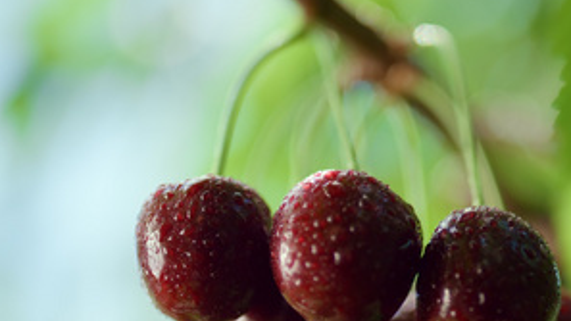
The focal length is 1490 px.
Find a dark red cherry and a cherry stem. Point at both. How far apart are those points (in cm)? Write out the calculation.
Dark red cherry: at (485, 295), depth ≈ 20.5 cm
Cherry stem: at (460, 98), depth ≈ 24.1 cm
Difference in the image plane ≈ 3.1 cm
Depth difference = 24.1 − 20.5 = 3.6 cm
Total distance = √(difference in the image plane² + depth difference²) = √(3.1² + 3.6²) = 4.8 cm
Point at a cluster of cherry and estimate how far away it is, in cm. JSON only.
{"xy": [356, 312], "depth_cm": 20.6}
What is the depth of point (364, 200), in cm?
20.7
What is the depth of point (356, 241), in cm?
20.5
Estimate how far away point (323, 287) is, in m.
0.203
